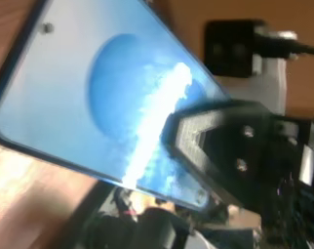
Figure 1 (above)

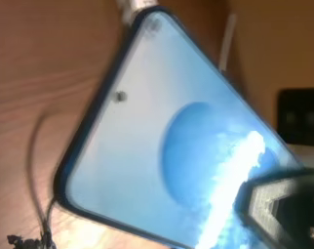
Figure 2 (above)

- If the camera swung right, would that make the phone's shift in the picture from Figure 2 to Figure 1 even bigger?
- Yes.
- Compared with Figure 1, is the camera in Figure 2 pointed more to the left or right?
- Left.
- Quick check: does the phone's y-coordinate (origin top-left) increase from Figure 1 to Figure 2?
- Yes.
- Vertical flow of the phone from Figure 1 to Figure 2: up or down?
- Down.
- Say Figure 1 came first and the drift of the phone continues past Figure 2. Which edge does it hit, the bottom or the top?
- The bottom.
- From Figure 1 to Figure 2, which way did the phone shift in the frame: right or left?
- Right.
